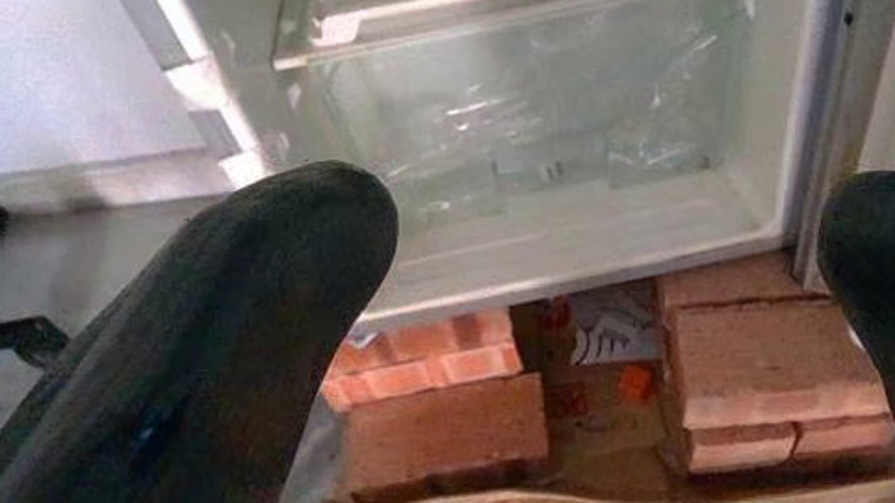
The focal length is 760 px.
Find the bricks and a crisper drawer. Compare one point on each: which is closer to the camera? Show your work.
Bricks: at (453, 411), depth ≈ 77.5 cm
Crisper drawer: at (507, 69), depth ≈ 62.3 cm
Compare the depths: 62.3 < 77.5
Closer to the camera: crisper drawer
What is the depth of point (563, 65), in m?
0.628
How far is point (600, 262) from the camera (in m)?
0.680
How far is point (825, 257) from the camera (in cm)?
10.4
